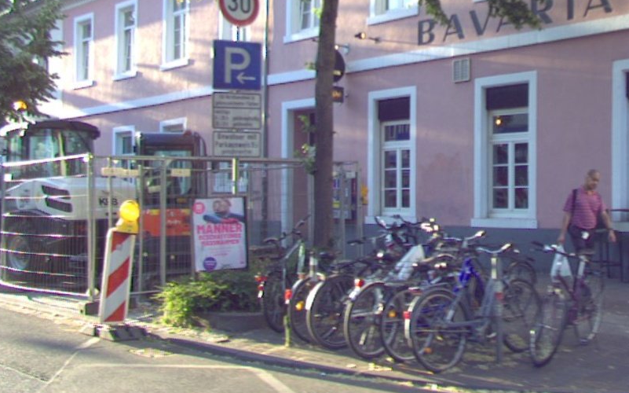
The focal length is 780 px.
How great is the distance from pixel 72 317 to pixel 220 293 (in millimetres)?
2487

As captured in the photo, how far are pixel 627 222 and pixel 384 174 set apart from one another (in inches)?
236

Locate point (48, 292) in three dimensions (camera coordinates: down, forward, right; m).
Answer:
(1.48, 13.43, -4.15)

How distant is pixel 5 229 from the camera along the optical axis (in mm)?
15446

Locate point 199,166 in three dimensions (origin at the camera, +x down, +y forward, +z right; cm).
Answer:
(-45, 1229, -167)

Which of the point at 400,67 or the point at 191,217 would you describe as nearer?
the point at 191,217

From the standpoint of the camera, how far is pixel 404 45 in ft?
53.4

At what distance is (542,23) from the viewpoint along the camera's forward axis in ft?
36.9

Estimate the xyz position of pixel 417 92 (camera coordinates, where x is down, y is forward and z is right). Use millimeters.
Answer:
(-2073, 15927, 2133)

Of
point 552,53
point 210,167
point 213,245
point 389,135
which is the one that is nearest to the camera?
point 213,245

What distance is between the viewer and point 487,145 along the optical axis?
14.7 meters

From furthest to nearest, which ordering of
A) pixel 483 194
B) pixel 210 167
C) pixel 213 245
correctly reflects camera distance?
pixel 483 194, pixel 210 167, pixel 213 245

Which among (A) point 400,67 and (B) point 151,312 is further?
(A) point 400,67

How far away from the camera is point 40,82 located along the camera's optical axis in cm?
1942

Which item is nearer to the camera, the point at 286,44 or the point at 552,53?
the point at 552,53

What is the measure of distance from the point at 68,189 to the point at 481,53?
758 centimetres

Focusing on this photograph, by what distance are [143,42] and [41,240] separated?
12956mm

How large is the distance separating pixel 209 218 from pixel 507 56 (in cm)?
706

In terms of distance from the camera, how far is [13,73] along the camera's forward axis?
19687 millimetres

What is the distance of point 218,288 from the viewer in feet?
30.8

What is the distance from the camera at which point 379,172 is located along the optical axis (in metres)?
17.1

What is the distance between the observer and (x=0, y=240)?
543 inches

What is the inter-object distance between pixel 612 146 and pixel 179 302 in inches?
290
